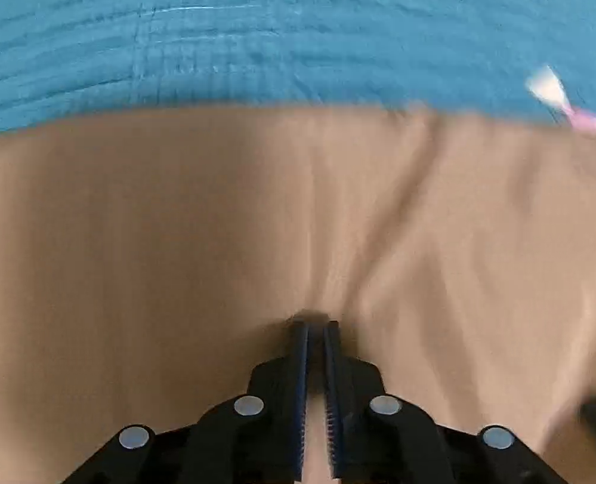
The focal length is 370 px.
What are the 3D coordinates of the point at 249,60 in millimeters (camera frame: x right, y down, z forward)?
(-16, -57, 106)

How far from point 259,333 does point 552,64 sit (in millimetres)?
179

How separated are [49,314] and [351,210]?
0.360 ft

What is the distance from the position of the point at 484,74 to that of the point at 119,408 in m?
0.18

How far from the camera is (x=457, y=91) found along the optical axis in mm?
120

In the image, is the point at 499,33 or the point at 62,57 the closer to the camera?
the point at 62,57

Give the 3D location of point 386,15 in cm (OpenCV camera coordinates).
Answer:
(3.2, -8.4, 11.5)

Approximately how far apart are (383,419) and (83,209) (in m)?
0.11

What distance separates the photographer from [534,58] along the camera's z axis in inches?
5.09

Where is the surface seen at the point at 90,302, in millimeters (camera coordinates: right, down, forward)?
(-69, 20, 108)

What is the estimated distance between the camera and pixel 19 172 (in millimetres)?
101

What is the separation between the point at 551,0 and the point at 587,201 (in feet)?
0.39

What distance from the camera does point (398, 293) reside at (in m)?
0.12

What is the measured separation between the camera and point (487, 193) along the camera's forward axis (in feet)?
0.40

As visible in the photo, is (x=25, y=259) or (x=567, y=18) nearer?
(x=25, y=259)

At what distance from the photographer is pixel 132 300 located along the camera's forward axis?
10.9 cm

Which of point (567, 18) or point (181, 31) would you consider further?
point (567, 18)

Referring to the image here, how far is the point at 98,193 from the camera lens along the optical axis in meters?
0.11

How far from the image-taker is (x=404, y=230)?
0.12 meters

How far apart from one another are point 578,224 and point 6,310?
0.23m

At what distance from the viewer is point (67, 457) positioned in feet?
0.32
